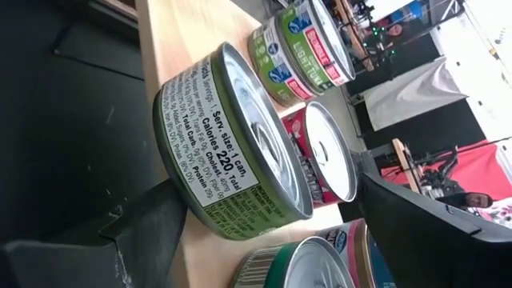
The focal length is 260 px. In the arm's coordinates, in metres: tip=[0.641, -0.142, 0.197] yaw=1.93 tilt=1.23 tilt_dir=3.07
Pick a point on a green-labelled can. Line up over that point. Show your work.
Green-labelled can: at (283, 81)
Where the gripper would land: (88, 261)
Gap right in the image ≈ 0.041 m
Gap up in the image ≈ 0.124 m
Image right, in the arm's axes = (cos(yaw), sin(yaw)) = (cos(1.93), sin(1.93)) = (-0.352, 0.936)
Image up, in the arm's axes = (-sin(yaw), cos(yaw)) = (-0.936, -0.352)
Move = gap right × image right + gap up × image up = 0.041 × (-0.352, 0.936) + 0.124 × (-0.936, -0.352) = (-0.130, -0.005) m
Goal = tip + move = (0.641, -0.142) + (-0.130, -0.005) = (0.511, -0.147) m
Length of the move = √((-0.130)² + (-0.005)²) = 0.130 m
Already lined up (within 0.02 m)? 0.130 ≥ 0.02, so no
